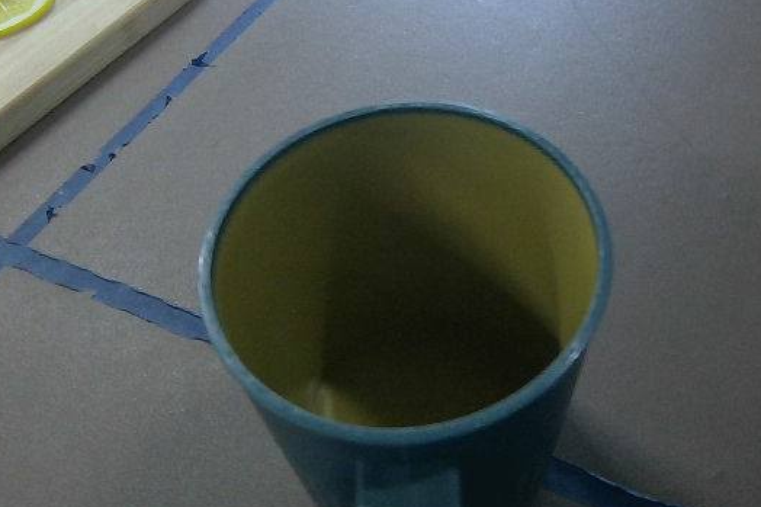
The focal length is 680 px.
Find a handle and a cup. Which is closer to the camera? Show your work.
Handle: at (395, 497), depth: about 11.4 cm
Cup: at (408, 315), depth: about 20.8 cm
Compare the depths: 11.4 < 20.8
Closer to the camera: handle
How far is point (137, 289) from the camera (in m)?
0.24
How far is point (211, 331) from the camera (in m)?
0.12
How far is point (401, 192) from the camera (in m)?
0.17
